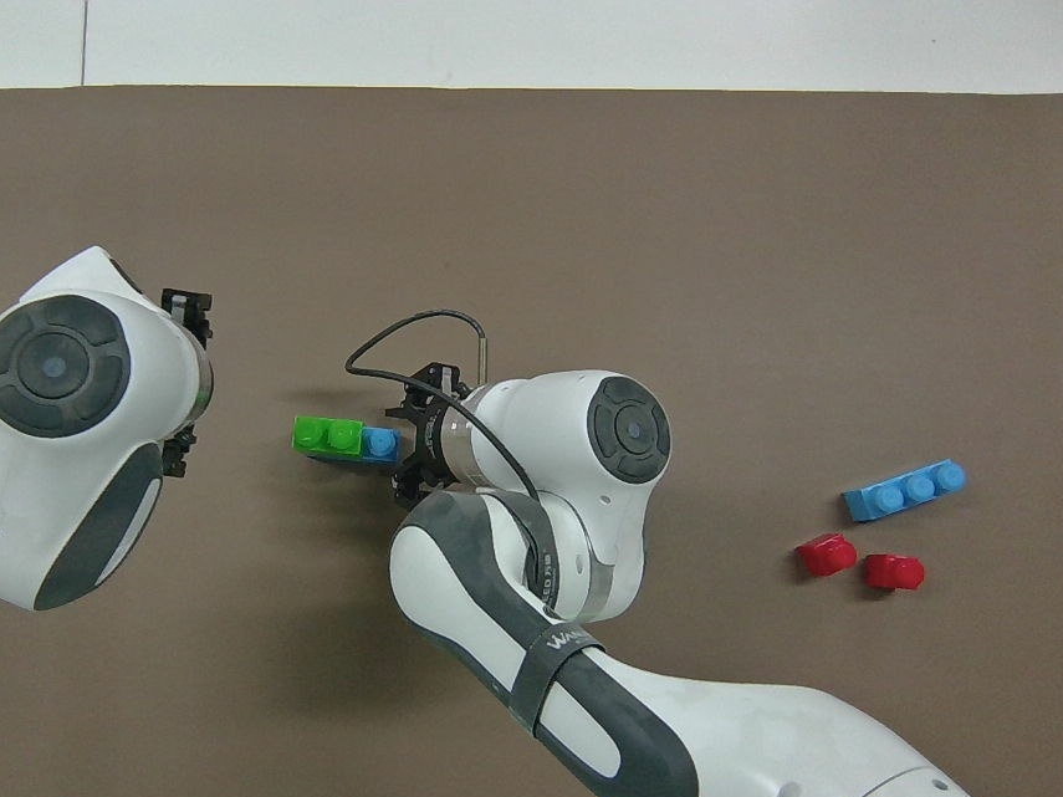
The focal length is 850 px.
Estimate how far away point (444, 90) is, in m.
0.899
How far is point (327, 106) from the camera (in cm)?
89.4
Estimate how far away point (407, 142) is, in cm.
89.3
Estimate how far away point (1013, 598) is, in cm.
84.4
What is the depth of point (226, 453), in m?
0.856
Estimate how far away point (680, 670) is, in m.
0.838
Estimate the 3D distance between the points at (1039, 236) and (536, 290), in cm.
52.5
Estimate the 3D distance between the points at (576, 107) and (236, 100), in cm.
35.6
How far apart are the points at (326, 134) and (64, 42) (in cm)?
30.2
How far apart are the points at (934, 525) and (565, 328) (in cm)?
41.5
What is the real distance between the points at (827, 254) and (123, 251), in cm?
72.7
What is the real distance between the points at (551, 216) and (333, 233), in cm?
22.7
